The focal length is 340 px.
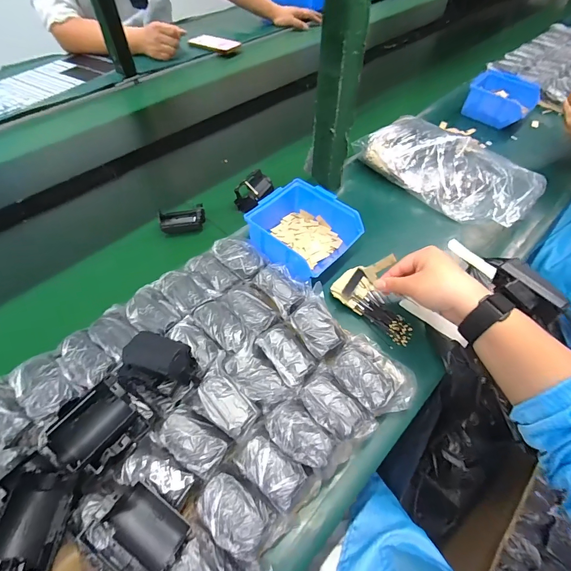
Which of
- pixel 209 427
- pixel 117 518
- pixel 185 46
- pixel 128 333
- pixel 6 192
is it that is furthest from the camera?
pixel 185 46

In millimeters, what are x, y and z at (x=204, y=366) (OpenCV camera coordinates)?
(-88, 88, 367)

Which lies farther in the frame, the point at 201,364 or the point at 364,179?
the point at 364,179

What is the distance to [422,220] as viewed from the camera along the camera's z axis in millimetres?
598

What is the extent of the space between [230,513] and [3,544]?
6.85 inches

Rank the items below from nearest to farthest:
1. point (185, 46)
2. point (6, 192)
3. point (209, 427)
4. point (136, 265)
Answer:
point (209, 427) < point (136, 265) < point (6, 192) < point (185, 46)

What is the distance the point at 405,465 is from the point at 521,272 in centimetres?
35.4

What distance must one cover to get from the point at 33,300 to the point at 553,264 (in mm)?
1014

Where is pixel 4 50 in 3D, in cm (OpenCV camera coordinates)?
(-99.9, -83.5, 119.6)

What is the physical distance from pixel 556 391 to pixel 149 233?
578 millimetres

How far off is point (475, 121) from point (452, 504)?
0.82m

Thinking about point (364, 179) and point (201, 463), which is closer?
point (201, 463)

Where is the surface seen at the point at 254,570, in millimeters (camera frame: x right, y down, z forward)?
(-26, 239, 282)

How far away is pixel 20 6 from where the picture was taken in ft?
3.73

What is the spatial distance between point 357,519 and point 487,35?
209.4 cm

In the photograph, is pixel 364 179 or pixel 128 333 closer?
pixel 128 333

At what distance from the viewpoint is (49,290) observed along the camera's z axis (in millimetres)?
544

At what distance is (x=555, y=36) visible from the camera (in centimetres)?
99.7

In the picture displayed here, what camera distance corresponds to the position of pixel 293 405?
34.3 cm

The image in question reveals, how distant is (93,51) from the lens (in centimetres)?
104.8

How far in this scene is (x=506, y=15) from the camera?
1.55 meters

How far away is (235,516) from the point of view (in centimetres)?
28.6

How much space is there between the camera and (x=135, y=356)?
0.35 m
